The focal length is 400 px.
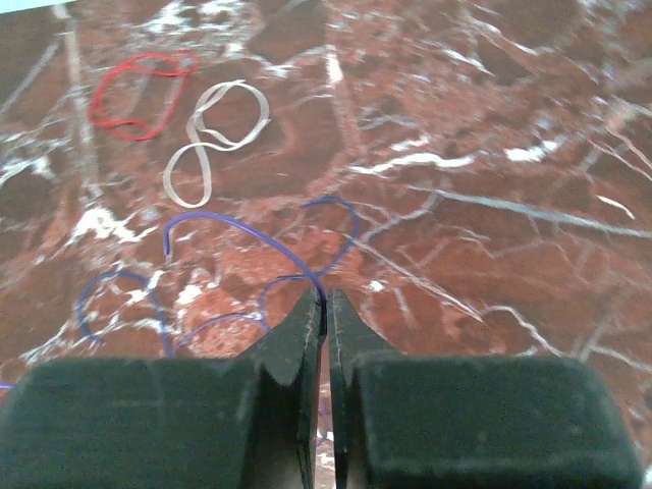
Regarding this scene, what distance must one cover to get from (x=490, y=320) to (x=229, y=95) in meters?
0.34

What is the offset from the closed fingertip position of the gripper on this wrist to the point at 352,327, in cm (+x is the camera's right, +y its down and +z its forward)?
(1.2, 0.2, -4.7)

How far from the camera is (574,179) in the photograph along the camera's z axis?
350mm

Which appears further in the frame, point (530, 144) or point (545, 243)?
point (530, 144)

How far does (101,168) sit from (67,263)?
0.10 m

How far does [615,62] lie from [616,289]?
218 mm

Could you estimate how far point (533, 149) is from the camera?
0.36 m

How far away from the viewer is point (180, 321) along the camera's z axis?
362mm

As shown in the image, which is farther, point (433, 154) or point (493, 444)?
point (433, 154)

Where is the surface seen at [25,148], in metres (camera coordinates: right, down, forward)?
(-0.331, -0.109, 0.432)

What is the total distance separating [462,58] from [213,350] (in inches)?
14.44

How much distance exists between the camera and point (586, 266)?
33.0 cm

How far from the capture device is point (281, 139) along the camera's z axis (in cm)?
39.7

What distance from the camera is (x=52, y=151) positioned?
16.82 inches

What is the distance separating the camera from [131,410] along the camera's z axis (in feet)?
0.10

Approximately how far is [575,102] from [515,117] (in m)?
0.06

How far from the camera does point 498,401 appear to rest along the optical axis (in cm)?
3.2

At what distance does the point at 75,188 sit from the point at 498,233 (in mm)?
419

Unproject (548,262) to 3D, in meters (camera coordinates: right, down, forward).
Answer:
(0.186, 0.013, 0.335)

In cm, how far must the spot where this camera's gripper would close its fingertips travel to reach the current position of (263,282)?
22.0

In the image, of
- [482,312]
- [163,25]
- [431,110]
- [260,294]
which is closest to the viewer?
[482,312]

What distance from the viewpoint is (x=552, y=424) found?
3.1 centimetres

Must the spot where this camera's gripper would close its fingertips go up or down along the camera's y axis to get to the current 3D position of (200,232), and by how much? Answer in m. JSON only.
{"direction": "up", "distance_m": 0.032}

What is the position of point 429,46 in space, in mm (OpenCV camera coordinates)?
(102, -204, 403)

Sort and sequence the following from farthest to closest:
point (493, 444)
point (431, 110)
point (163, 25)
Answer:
1. point (163, 25)
2. point (431, 110)
3. point (493, 444)

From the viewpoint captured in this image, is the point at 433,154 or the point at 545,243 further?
the point at 433,154

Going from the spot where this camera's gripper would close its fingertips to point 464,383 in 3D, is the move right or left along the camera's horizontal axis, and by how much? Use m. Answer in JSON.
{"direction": "right", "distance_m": 0.017}
